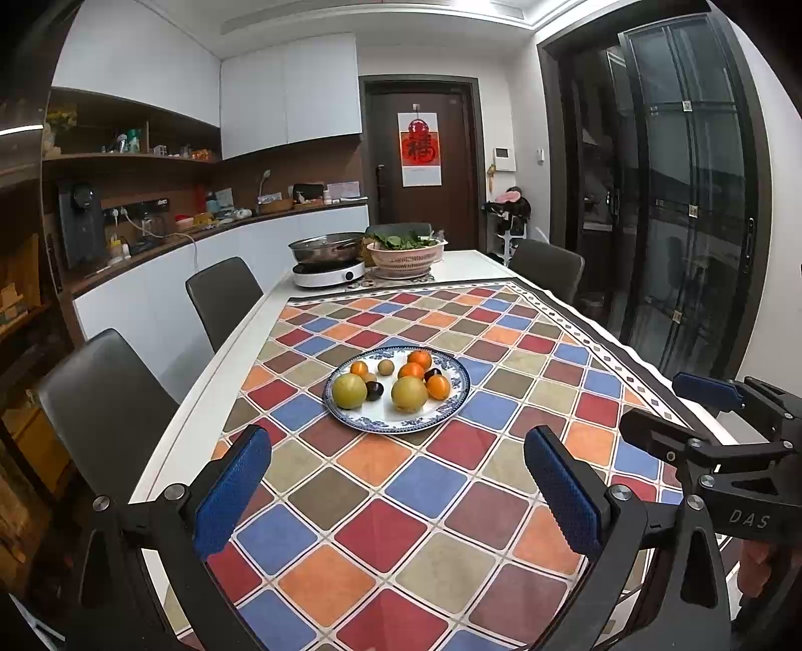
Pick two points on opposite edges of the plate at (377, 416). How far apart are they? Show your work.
Actual span ≈ 21.7 cm
Opposite edges: (323, 395), (470, 384)
Apparent span = √((470 − 323)² + (395 − 384)²) = 147 px
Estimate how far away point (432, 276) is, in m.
1.009
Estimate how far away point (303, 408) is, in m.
0.440
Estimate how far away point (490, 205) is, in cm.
221.1
